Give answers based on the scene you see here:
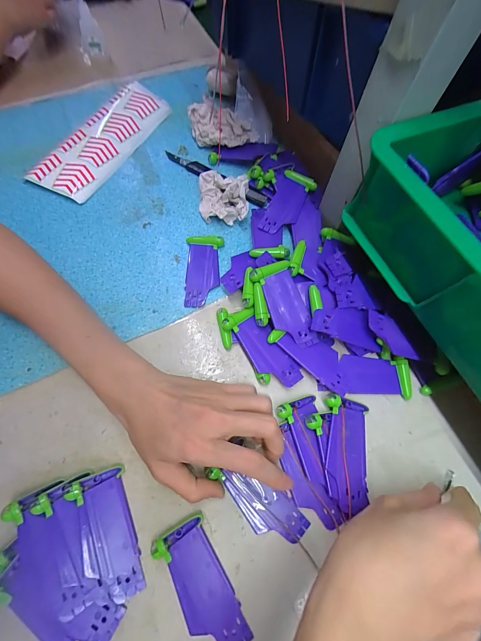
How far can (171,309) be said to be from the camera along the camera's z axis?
0.301 m

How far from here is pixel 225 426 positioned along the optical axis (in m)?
0.210

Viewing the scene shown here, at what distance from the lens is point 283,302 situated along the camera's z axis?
0.916ft

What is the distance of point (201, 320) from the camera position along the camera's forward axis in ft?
0.980

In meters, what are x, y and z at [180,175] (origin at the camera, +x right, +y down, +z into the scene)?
(-0.081, -0.196, 0.371)

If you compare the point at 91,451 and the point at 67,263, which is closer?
the point at 91,451

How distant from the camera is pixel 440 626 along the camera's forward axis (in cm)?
14.8

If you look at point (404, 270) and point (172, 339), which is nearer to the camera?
point (172, 339)

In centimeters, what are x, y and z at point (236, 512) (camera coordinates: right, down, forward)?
(-0.3, 16.3, 23.4)

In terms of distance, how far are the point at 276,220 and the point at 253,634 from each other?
0.372 metres

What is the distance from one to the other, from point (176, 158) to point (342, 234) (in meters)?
0.248

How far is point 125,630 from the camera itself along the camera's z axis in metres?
0.202

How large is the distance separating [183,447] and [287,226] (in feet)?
0.867

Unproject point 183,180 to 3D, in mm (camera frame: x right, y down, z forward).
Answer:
(-76, -186, 367)

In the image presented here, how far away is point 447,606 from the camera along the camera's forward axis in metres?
0.150

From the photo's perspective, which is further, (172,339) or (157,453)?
(172,339)

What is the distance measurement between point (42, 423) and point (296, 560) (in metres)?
0.249

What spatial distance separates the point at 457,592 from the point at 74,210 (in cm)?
47.5

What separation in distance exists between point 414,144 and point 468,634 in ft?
1.054

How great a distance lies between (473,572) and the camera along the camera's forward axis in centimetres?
15.2

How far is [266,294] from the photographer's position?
0.278 meters
